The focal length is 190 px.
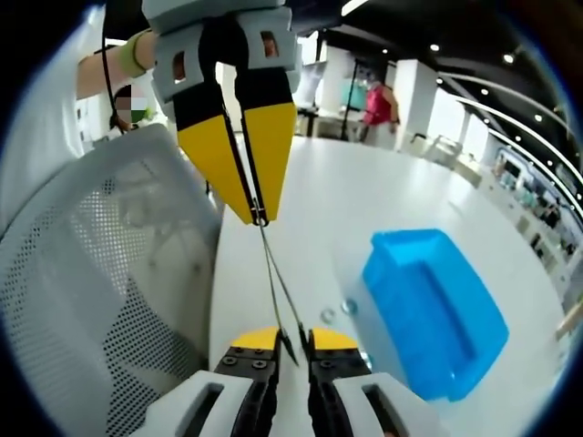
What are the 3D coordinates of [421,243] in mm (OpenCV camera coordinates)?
(153, 12, 196)

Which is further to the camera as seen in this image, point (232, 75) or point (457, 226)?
point (232, 75)

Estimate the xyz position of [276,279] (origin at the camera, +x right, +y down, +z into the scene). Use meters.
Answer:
(-0.018, 0.047, 0.190)

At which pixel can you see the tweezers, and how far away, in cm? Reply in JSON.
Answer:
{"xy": [284, 285], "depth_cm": 18.5}

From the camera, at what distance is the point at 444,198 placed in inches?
17.43

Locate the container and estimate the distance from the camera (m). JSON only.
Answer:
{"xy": [428, 300], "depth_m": 0.174}

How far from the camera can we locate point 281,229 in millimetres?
251

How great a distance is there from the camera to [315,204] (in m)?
0.307

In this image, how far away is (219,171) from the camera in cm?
6.7

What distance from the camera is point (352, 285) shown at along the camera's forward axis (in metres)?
0.193

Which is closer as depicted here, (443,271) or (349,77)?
(443,271)

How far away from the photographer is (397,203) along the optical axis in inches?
13.84

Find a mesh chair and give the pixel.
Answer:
[110, 291]

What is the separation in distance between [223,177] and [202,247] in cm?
17.0

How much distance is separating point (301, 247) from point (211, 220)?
0.123m

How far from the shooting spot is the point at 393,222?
0.295 metres

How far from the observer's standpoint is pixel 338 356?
7.0 centimetres

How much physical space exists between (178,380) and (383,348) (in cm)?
18.3

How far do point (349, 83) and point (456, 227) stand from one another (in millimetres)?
1918

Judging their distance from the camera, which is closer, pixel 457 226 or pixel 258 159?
pixel 258 159
